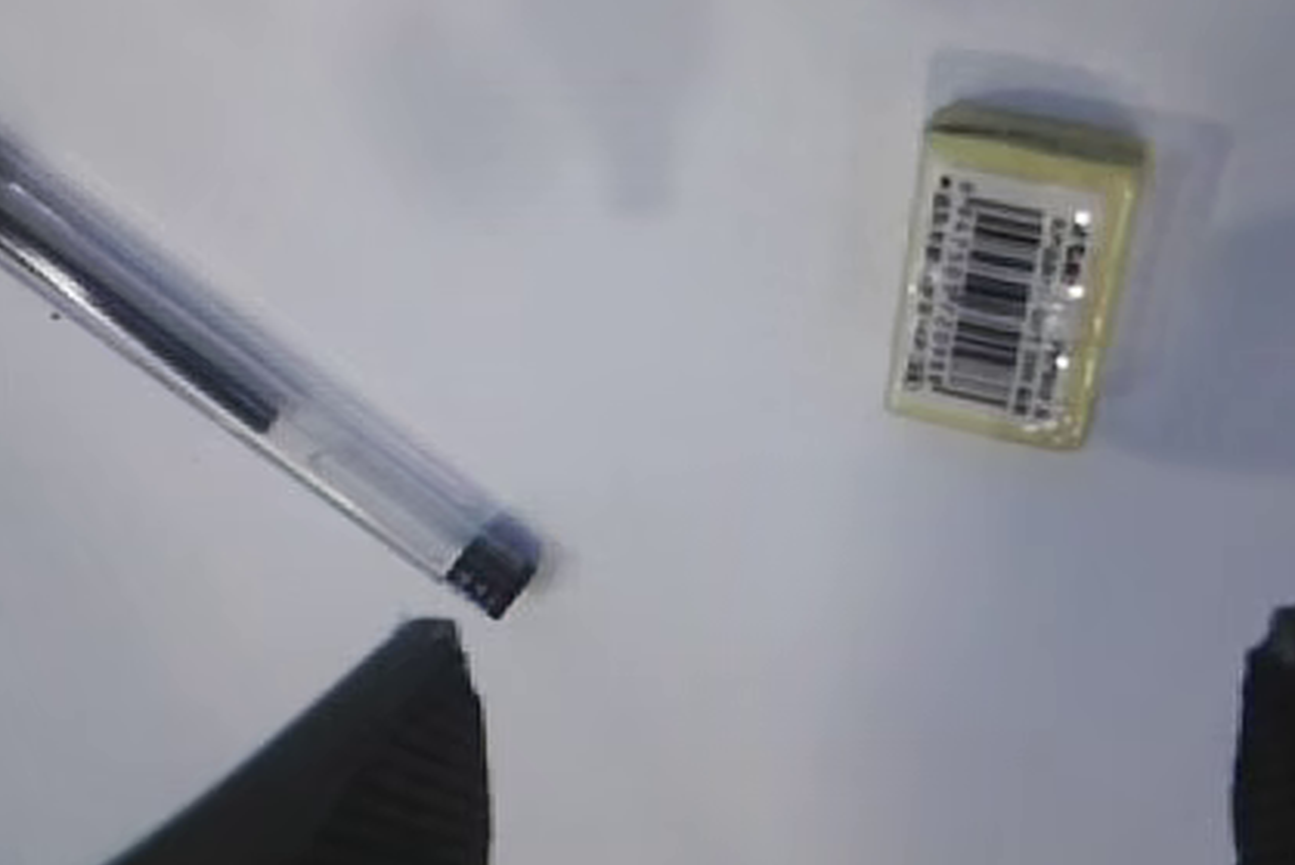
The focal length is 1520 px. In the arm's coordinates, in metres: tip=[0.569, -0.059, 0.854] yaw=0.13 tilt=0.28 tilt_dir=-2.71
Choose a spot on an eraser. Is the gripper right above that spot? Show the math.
Eraser: pixel (1008, 289)
Going straight down, the gripper lands at: (957, 380)
Gap right in the picture ≈ 0.004 m
Gap up in the picture ≈ 0.011 m
Picture right, in the arm's axes = (cos(yaw), sin(yaw)) = (cos(0.13), sin(0.13)) = (0.992, 0.130)
Picture up, in the arm's axes = (-sin(yaw), cos(yaw)) = (-0.130, 0.992)
Move = gap right × picture right + gap up × picture up = 0.004 × (0.992, 0.130) + 0.011 × (-0.130, 0.992) = (0.003, 0.011) m
Goal = tip + move = (0.569, -0.059) + (0.003, 0.011) = (0.572, -0.048) m
Length of the move = √(0.003² + 0.011²) = 0.011 m
Lined up (within 0.02 m)? 0.011 < 0.02, so yes
